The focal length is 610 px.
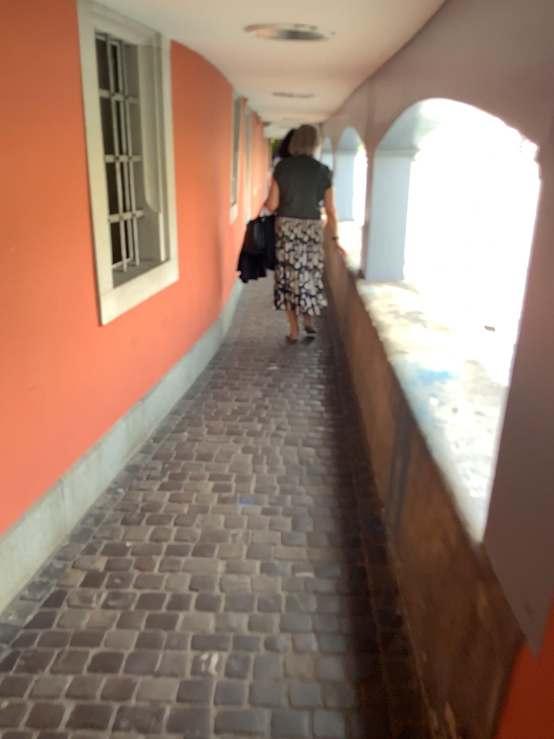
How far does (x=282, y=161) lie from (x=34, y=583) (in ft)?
11.0

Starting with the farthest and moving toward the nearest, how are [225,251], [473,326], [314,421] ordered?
[225,251] > [314,421] > [473,326]

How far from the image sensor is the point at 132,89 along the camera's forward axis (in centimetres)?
315

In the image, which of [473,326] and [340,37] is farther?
[473,326]

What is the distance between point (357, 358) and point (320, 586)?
4.65 feet

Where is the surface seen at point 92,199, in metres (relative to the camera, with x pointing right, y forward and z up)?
(-0.74, 2.44, 0.65)

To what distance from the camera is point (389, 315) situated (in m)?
3.41

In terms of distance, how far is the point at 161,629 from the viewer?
6.43ft

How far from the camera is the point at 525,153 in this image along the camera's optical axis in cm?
237

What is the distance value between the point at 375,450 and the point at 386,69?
2.03 m

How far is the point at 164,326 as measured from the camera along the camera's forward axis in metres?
3.42

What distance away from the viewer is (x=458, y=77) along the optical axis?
1831mm

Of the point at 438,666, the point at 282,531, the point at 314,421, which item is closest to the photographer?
the point at 438,666

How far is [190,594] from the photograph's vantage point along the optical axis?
2115mm

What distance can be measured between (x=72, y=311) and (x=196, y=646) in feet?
4.19

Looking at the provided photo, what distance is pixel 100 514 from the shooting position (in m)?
2.55

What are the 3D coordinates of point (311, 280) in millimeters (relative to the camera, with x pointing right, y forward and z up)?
(272, 4629, 618)

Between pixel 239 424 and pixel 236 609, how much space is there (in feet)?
4.73

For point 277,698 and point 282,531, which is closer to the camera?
point 277,698

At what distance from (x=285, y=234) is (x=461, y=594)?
349cm

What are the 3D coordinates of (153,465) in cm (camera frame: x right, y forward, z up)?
(-59, 294, -50)

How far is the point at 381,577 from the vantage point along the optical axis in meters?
2.23

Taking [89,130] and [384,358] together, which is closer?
[89,130]
